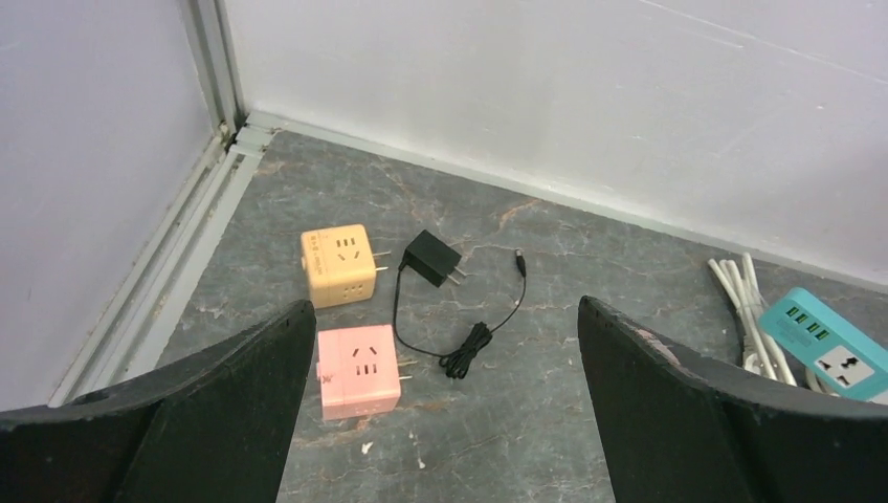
<question>A scanner reads this picture one horizontal line at a time, beginning with the top line. Which of the yellow cube socket located at [337, 265] or the pink cube socket located at [359, 367] does it reach first?</question>
<answer>The yellow cube socket</answer>
<question>Treating the picture as a map oriented with north at the top, which is further south: the pink cube socket located at [359, 367] or the yellow cube socket located at [337, 265]?</question>
<answer>The pink cube socket</answer>
